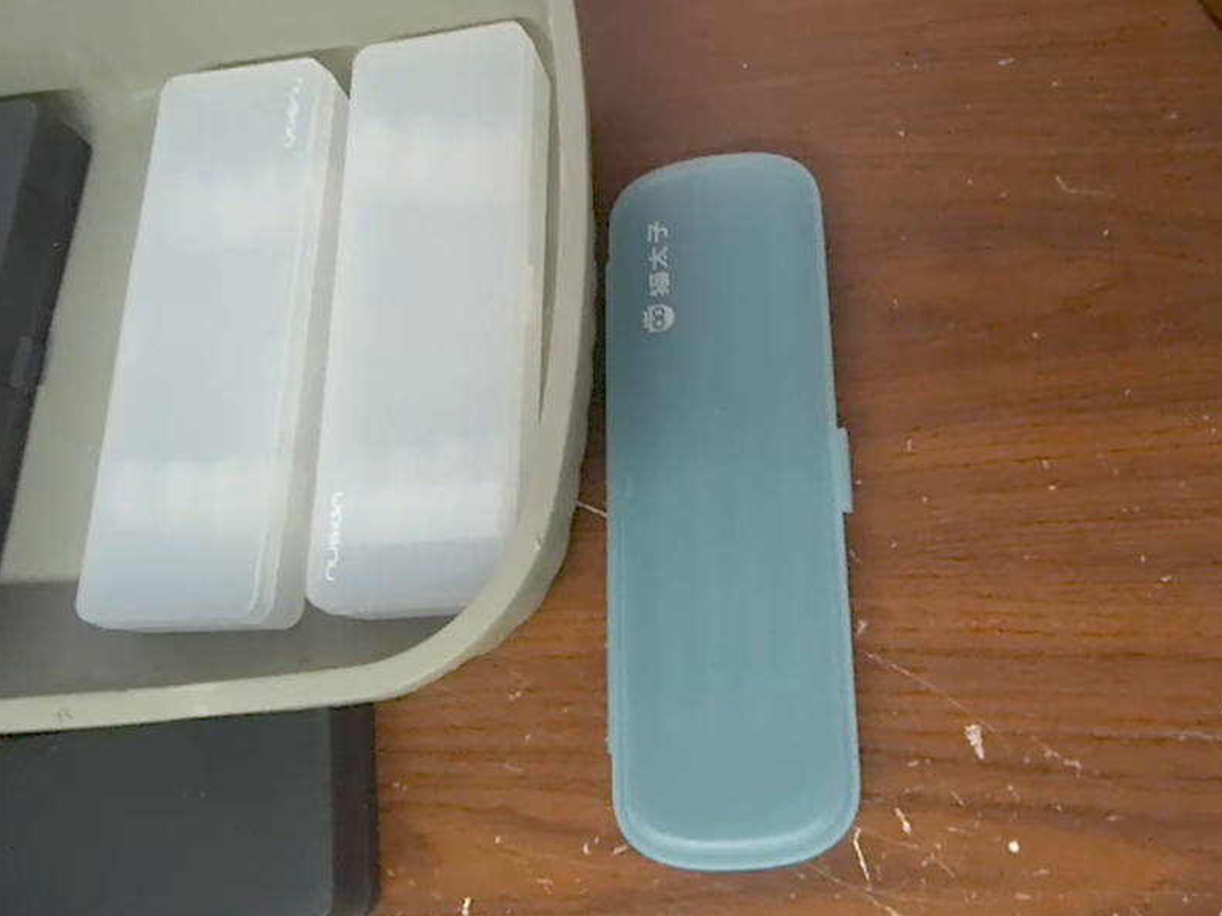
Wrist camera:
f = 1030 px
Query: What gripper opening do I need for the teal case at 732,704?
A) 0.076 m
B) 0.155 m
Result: A
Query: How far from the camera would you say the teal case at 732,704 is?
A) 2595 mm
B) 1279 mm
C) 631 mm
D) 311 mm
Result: D
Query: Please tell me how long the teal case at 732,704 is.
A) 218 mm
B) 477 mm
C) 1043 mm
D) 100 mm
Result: A
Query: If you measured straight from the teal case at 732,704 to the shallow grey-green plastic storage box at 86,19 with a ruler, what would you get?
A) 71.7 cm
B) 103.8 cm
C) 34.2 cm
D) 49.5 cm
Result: C
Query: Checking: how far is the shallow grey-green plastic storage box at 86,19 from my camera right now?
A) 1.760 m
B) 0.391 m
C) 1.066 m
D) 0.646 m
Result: B
